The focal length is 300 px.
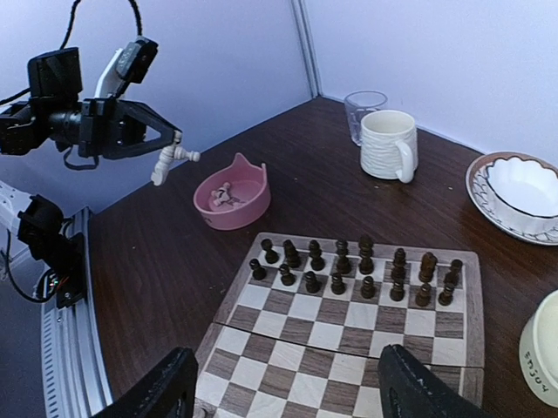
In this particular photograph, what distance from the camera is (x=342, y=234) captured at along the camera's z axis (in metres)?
0.41

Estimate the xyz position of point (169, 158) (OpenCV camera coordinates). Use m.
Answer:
(-0.123, -0.052, 0.302)

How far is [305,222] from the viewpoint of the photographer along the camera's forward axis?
44.0cm

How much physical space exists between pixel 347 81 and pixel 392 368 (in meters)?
0.77

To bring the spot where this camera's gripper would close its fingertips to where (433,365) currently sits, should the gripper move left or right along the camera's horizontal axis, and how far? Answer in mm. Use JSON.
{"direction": "right", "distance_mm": 137}

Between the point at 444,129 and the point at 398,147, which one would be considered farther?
the point at 444,129

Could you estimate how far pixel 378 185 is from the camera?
0.47 m

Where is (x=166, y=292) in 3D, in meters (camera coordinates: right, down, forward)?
(-0.166, 0.123, 0.389)

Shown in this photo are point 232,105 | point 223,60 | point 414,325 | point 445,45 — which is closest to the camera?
point 414,325

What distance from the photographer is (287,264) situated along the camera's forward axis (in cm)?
35.1

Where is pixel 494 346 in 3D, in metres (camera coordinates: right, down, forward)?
(0.223, 0.147, 0.232)

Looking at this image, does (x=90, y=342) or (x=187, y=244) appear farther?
(x=187, y=244)

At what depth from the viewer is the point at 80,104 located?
29.1cm

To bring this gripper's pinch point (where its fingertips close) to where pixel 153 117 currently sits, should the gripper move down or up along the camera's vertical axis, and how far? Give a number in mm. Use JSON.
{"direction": "up", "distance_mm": 151}

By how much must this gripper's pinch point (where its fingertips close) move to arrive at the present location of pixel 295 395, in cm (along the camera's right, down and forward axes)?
(0.9, 11.9, 14.0)

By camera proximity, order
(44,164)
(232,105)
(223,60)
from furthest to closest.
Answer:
(232,105), (223,60), (44,164)

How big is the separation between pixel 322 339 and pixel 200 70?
64.7cm

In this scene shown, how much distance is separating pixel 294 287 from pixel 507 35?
51.0 cm

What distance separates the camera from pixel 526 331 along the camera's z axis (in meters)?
0.22

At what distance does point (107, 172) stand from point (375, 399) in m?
0.71

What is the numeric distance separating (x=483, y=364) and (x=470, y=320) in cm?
4.9

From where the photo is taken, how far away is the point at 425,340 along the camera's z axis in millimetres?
242

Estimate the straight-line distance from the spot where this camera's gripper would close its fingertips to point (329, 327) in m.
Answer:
0.20

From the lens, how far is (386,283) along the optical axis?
30.3 centimetres

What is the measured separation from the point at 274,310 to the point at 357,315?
0.09 m

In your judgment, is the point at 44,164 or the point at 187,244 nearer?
the point at 187,244

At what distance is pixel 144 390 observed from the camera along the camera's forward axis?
6.2cm
